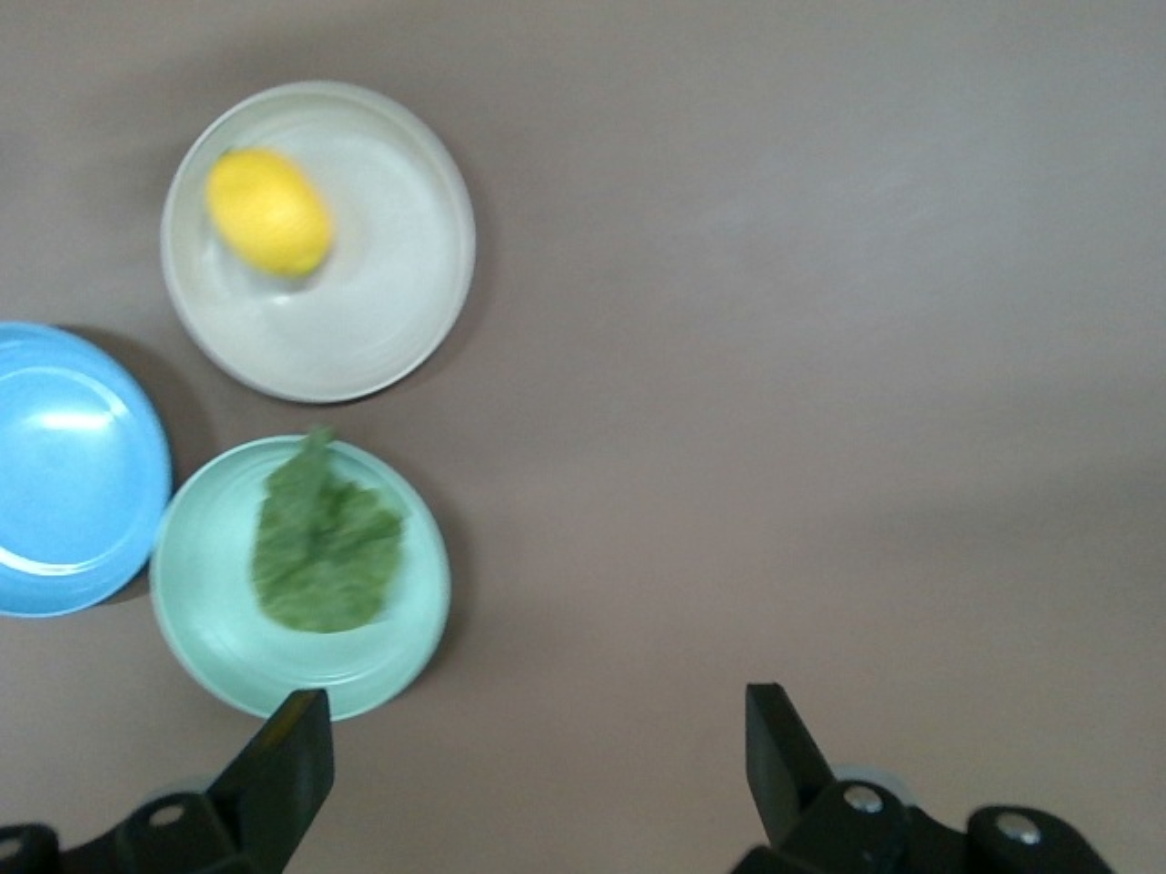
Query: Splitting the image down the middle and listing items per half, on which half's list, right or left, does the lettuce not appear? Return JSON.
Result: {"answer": "right"}
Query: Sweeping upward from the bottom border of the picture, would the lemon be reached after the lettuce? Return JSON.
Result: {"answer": "yes"}
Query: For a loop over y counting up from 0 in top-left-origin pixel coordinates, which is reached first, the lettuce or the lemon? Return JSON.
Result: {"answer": "the lemon"}
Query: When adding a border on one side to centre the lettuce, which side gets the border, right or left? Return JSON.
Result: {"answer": "left"}
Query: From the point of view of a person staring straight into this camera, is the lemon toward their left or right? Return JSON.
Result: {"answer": "right"}
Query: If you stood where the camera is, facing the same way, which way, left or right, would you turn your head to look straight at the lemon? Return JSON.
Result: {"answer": "left"}
